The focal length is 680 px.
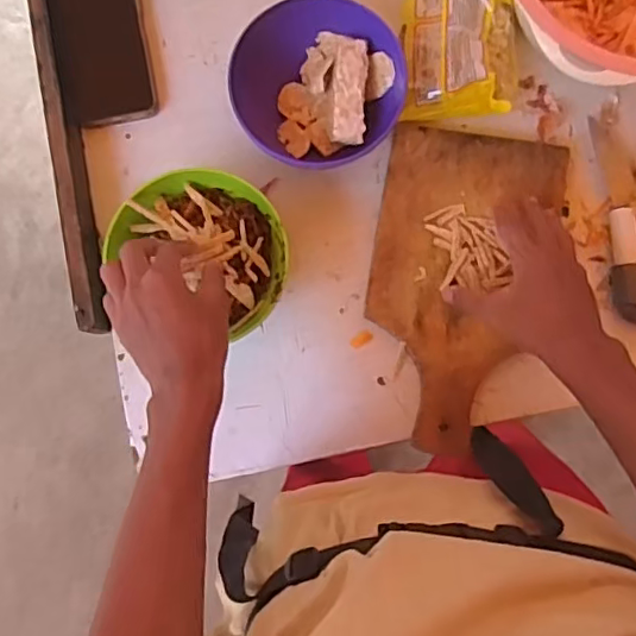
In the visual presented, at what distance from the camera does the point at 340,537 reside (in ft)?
1.439

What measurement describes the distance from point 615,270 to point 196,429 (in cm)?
41.9

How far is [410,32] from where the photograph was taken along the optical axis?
63.5 centimetres

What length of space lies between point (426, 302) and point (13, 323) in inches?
42.07

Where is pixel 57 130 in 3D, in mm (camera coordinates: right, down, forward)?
(-239, -173, 616)

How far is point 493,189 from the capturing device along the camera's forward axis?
2.074 feet

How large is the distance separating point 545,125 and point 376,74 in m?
0.171

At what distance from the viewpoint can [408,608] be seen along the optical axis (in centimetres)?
32.8

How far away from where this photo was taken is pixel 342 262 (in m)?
0.645

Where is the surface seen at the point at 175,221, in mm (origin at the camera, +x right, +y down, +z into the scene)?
(-124, -84, 588)

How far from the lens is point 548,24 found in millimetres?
568

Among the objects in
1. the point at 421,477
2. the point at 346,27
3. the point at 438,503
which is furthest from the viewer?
the point at 346,27

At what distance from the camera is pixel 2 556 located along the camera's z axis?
135.5 centimetres

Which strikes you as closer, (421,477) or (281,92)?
(421,477)

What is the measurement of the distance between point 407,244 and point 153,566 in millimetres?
370

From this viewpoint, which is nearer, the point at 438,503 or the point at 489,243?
the point at 438,503

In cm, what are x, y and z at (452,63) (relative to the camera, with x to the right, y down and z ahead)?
(12.1, -23.1, 61.5)

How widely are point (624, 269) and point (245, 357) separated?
0.357 meters

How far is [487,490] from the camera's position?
1.554 ft

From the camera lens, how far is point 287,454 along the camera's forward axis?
24.87 inches

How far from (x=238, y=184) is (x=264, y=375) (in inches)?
6.87

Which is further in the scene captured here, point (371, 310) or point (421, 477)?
point (371, 310)

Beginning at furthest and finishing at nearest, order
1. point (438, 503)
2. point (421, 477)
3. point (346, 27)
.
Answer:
point (346, 27) > point (421, 477) > point (438, 503)
